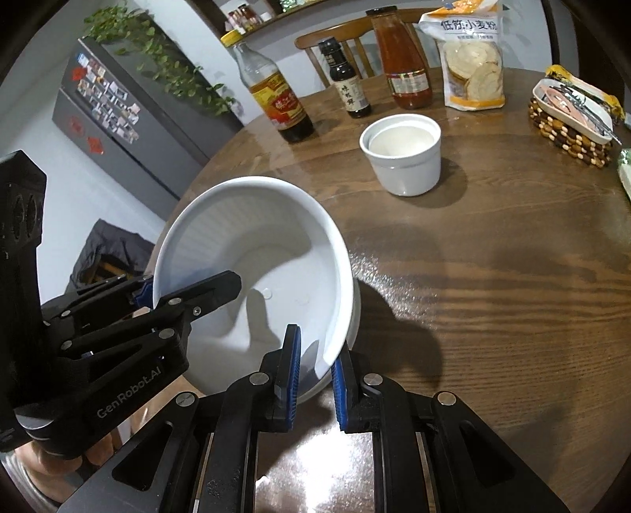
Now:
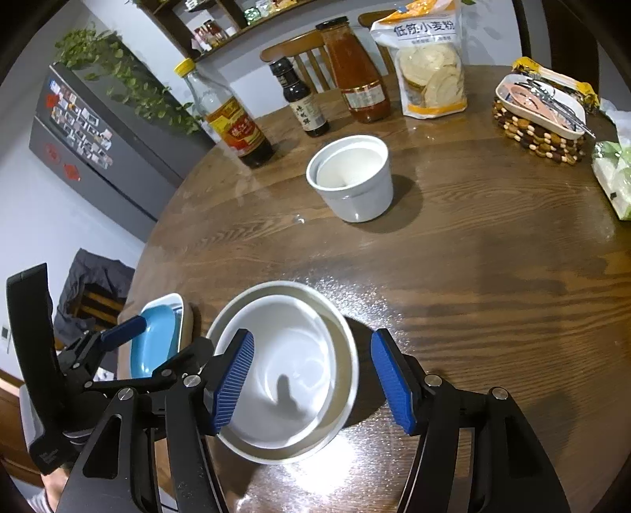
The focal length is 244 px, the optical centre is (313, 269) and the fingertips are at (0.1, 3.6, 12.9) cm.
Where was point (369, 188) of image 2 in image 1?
[421, 162]
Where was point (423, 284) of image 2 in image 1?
[470, 259]
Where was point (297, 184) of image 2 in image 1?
[340, 159]
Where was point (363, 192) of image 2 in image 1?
[414, 164]
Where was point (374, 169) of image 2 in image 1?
[426, 146]
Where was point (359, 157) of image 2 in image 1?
[409, 134]
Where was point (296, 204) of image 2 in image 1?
[340, 177]
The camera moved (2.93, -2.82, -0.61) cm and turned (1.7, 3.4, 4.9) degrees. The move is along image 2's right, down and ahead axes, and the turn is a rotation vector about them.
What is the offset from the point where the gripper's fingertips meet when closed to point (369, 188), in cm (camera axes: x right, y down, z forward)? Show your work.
Match in image 1: (421, 162)
Lens distortion: too large to triangulate
Estimated depth ≈ 20.6 cm
Right of the camera ≈ 5.1 cm
Down from the camera ≈ -7.3 cm
Offset = (right, down, depth) - fingertips = (5.1, -7.3, 20.6) - (0.1, 3.6, 12.9) = (5.0, -10.9, 7.7) cm
Is that point where the fingertips would close? no
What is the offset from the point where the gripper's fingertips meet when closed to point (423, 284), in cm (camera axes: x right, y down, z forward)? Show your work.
Match in image 1: (470, 259)
Lens distortion: too large to triangulate
Estimated depth ≈ 19.9 cm
Right of the camera ≈ 9.7 cm
Down from the camera ≈ 1.3 cm
Offset = (right, down, depth) - fingertips = (9.7, 1.3, 19.9) - (0.1, 3.6, 12.9) = (9.6, -2.3, 7.0) cm
Is that point where the fingertips would close? no
